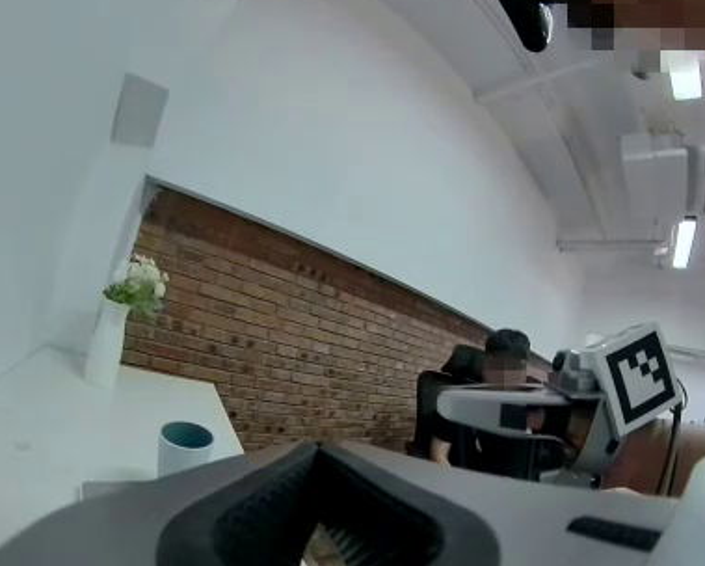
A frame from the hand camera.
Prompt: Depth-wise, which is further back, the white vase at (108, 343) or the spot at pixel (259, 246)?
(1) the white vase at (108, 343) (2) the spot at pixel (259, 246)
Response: (2)

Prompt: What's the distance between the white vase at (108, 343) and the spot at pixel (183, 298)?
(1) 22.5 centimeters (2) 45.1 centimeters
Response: (2)

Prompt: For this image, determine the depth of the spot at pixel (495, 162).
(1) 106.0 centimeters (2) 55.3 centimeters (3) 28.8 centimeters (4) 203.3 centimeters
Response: (4)

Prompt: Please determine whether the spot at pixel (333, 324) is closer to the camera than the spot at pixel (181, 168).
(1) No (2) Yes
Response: (1)

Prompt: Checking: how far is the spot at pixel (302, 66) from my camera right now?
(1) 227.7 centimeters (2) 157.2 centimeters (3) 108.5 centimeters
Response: (3)

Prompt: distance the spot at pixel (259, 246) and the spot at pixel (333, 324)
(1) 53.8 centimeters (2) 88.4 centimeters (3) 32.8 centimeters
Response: (1)

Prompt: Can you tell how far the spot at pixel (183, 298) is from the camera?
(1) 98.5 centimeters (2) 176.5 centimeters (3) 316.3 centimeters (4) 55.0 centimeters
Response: (1)

